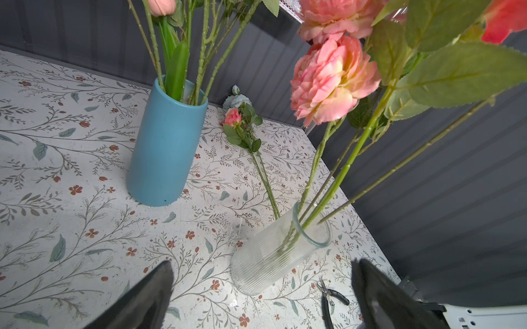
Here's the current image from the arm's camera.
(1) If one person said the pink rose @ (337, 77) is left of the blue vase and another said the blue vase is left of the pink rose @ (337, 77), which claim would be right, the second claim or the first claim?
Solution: The second claim
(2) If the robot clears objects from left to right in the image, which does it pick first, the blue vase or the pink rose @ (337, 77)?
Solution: The blue vase
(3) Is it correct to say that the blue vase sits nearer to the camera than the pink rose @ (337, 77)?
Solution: No
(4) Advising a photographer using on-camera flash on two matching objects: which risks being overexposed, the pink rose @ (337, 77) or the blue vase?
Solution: The pink rose
